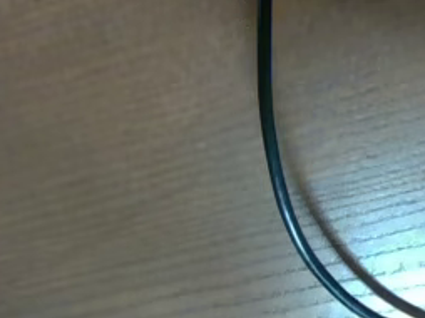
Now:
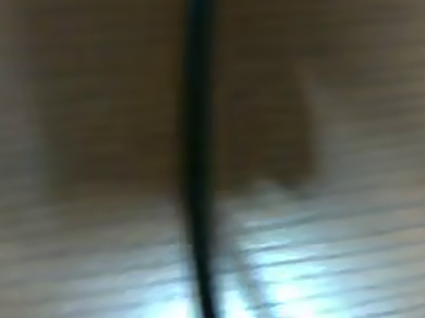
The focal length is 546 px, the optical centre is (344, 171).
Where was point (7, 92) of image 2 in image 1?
[194, 38]
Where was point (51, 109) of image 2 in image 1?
[217, 44]
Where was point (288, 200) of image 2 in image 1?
[356, 78]
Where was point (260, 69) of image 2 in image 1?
out of view
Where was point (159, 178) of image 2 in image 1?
[279, 74]
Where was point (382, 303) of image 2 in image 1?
out of view
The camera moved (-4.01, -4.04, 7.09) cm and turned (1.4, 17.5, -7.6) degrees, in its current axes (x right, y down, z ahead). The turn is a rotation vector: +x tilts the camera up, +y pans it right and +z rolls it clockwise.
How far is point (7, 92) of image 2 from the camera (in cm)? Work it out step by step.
Match in image 1: (194, 38)
Lens distortion: small
Corrected for the turn = (194, 38) rotated by (-1.4, -17.5, 7.6) degrees = (16, 1)
Disparity in y = 1 - 92 = -91 px
Pixels from centre = 1 - 171 = -170 px
Depth = (focal length · move down - pixels from centre · move ahead) / disparity = (546 · (-4.04) - (-170) · 7.09) / (-91) = (-2205.84 - (-1205.3)) / (-91) = -1000.54 / (-91) = 11.0 cm
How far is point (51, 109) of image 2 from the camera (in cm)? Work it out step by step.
Match in image 1: (217, 44)
Lens distortion: small
Corrected for the turn = (217, 44) rotated by (-1.4, -17.5, 7.6) degrees = (44, 14)
Disparity in y = 14 - 109 = -95 px
Pixels from centre = 14 - 171 = -157 px
Depth = (focal length · move down - pixels from centre · move ahead) / disparity = (546 · (-4.04) - (-157) · 7.09) / (-95) = (-2205.84 - (-1113.13)) / (-95) = -1092.71 / (-95) = 11.5 cm
